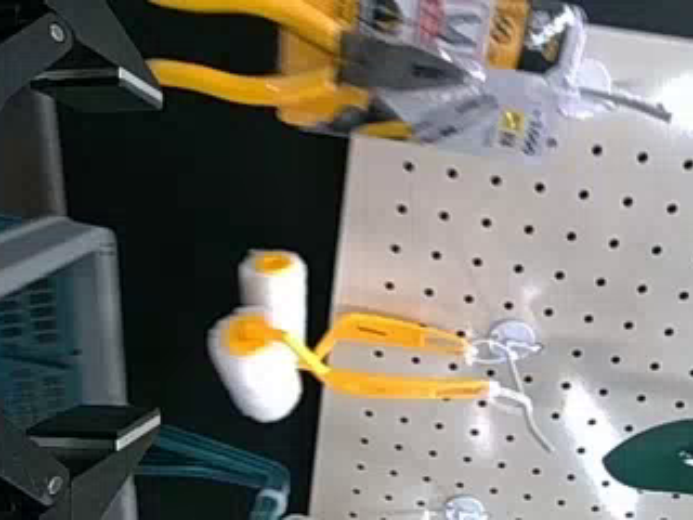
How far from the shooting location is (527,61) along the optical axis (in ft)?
0.686

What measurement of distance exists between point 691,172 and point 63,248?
0.361 m

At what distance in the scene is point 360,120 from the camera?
0.779 feet

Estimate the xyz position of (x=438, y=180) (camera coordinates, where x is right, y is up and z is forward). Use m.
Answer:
(0.062, 0.053, 0.310)

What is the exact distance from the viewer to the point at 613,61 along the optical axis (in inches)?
10.61

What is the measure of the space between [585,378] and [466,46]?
0.262m

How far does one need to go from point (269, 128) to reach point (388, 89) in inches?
6.15

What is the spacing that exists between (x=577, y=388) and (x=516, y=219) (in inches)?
5.73

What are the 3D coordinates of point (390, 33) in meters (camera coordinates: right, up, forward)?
(0.021, 0.106, 0.216)

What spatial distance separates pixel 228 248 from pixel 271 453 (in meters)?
0.215

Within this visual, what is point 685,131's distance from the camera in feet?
0.903

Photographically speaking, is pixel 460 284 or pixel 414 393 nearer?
pixel 414 393

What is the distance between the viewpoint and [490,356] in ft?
1.135

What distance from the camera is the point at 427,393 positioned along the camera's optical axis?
0.271m

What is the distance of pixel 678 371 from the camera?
1.079 feet

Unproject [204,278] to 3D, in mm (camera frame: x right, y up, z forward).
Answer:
(-121, -16, 414)

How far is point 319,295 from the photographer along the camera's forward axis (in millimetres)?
396

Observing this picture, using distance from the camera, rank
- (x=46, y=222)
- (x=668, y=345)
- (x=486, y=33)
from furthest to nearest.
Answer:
(x=668, y=345)
(x=46, y=222)
(x=486, y=33)

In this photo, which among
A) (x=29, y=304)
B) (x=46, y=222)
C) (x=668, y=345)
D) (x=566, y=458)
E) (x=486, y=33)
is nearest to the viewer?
(x=486, y=33)

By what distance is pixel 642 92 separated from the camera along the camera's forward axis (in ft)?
0.893

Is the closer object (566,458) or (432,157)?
(432,157)

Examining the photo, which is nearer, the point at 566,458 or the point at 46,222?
the point at 46,222

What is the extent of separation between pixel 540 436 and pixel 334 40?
329 millimetres
